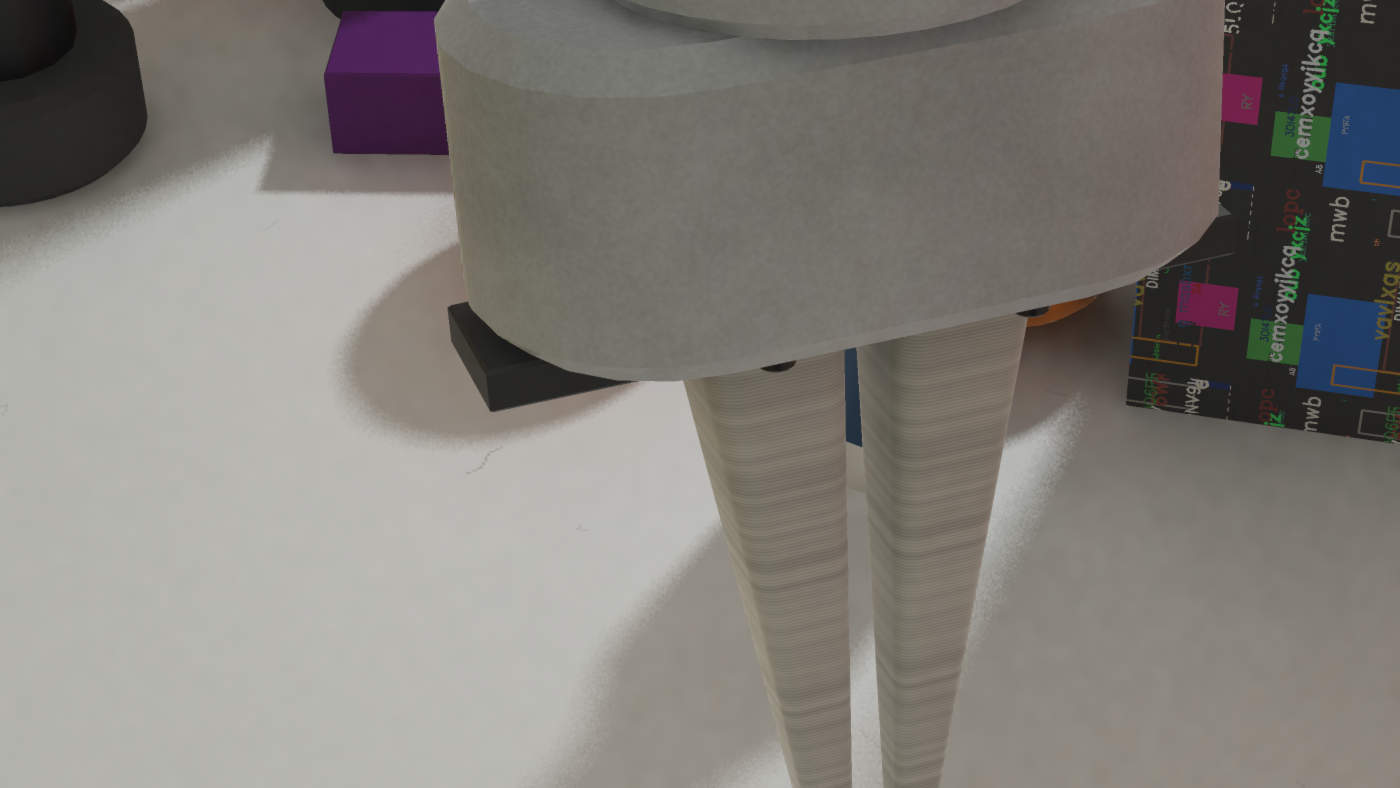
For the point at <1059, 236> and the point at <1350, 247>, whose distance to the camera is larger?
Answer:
The point at <1350, 247>, by depth.
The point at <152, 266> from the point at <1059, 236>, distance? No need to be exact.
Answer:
About 52 cm apart.
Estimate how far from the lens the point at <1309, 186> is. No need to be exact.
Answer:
The depth is 71 cm.
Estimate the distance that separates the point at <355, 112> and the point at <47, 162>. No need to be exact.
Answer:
That's roughly 9 cm.
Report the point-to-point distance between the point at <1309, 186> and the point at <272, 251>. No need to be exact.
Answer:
30 cm or so.
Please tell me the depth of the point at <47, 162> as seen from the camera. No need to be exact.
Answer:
Estimated at 84 cm.
